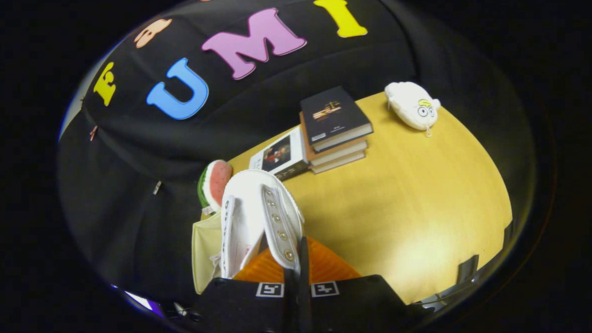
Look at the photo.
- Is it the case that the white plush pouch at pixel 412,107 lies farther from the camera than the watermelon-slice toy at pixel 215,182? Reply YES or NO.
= NO.
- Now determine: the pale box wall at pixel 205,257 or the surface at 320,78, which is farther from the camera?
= surface at 320,78
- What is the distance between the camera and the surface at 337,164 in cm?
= 47
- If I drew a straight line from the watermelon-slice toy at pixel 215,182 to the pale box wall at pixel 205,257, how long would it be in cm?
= 35
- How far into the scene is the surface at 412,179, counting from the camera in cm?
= 33
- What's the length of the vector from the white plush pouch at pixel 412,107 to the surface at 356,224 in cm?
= 39
